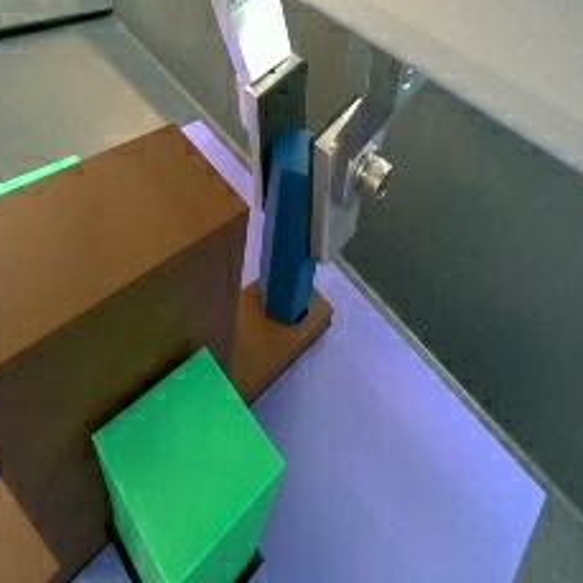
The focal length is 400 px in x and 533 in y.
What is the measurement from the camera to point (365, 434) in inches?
6.18

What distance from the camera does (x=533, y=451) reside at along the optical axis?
22.9cm

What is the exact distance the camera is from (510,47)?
6.1cm

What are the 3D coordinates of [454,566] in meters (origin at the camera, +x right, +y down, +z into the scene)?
(0.057, 0.072, 0.138)

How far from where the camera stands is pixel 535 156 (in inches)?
8.07

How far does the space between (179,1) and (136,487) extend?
34.4 centimetres

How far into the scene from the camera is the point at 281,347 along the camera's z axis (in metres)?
0.160

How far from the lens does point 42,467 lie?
0.083 metres

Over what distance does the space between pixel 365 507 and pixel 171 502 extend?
8.5 centimetres

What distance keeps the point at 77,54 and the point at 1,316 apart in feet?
1.171

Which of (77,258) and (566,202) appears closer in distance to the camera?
(77,258)

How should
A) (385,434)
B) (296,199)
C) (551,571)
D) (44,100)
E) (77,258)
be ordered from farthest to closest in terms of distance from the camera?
(44,100)
(551,571)
(385,434)
(296,199)
(77,258)

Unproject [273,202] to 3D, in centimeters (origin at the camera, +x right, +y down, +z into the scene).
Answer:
(-0.7, -2.4, 14.4)

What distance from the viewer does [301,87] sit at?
0.463 feet

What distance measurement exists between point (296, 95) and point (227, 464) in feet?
0.325

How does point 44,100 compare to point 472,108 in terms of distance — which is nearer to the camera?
point 472,108

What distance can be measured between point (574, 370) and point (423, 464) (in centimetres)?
11.3

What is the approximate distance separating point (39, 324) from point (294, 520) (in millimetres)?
98

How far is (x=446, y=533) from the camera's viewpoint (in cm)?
14.3

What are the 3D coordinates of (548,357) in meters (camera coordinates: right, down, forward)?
(0.139, 0.027, 0.217)

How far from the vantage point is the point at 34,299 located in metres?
0.069

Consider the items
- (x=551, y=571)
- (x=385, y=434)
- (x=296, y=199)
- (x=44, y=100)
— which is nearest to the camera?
(x=296, y=199)

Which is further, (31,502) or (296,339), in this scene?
(296,339)
